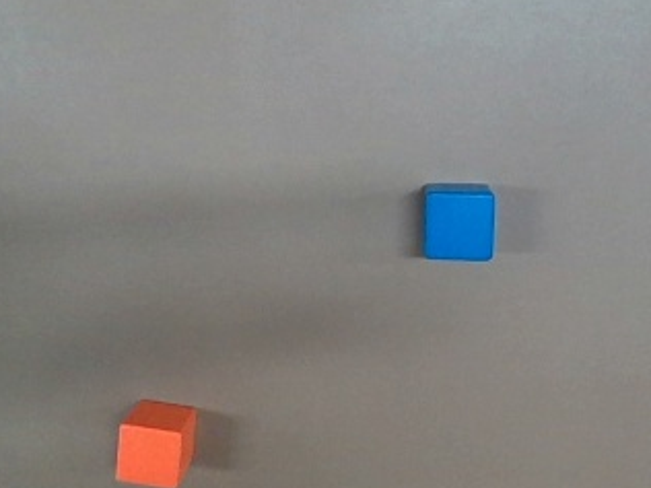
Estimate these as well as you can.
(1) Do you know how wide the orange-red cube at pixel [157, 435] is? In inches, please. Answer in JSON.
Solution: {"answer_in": 2.2}
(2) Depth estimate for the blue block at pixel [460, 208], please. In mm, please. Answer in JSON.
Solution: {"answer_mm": 573}
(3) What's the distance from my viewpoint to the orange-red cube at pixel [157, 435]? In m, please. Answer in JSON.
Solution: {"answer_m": 0.621}
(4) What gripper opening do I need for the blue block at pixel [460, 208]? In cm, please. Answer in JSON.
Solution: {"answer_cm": 5.0}
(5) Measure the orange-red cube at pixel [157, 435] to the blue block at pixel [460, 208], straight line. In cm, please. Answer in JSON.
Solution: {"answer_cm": 29.3}
